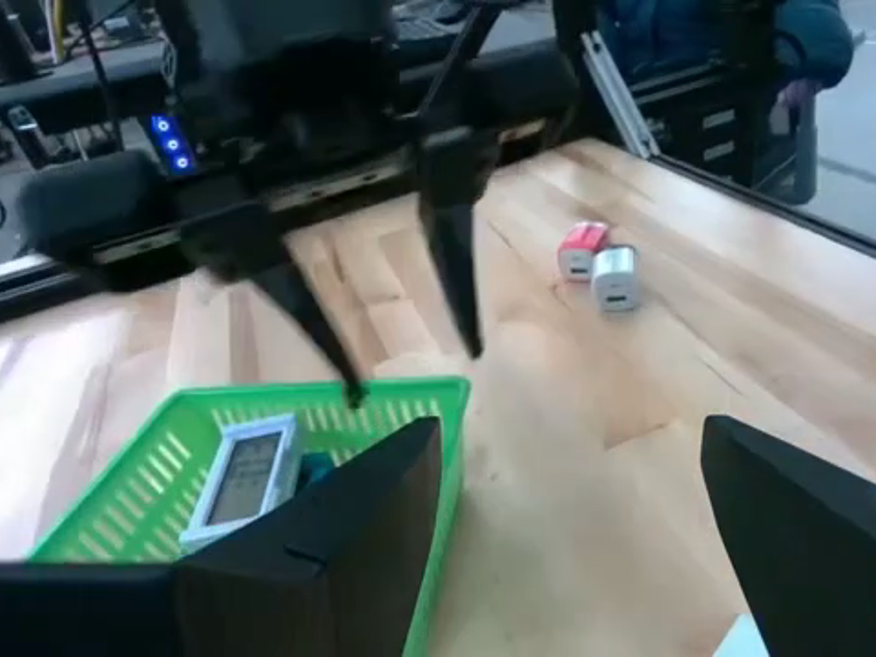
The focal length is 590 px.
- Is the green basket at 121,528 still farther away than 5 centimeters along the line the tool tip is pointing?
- Yes
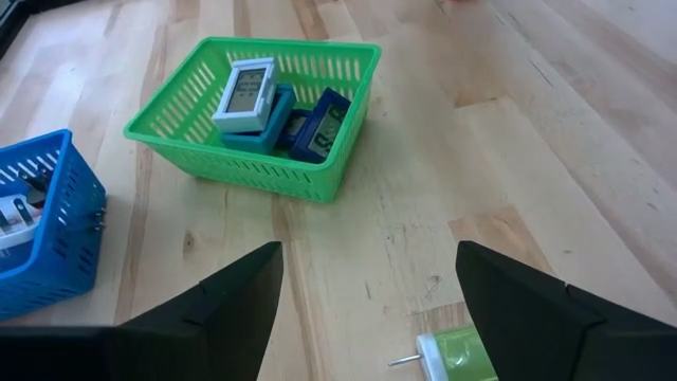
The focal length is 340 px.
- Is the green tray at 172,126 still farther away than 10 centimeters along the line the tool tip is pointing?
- Yes
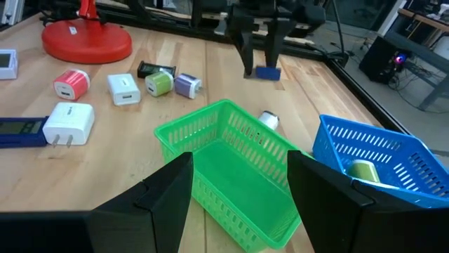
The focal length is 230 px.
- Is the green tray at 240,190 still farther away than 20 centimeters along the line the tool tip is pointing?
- No
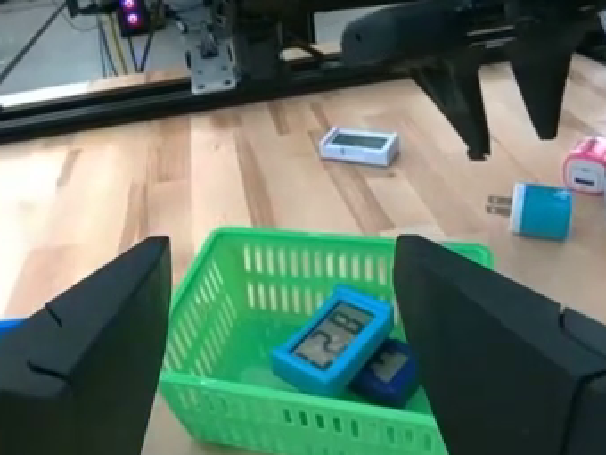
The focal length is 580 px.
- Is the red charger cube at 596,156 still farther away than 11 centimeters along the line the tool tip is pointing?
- Yes
